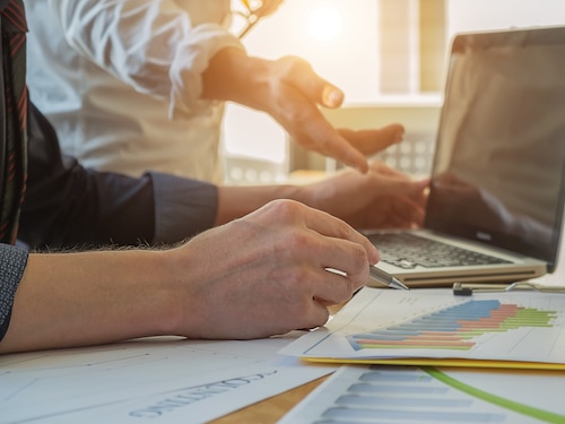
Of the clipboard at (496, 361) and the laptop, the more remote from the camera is the laptop.
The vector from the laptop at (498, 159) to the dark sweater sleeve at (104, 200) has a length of 0.39 m.
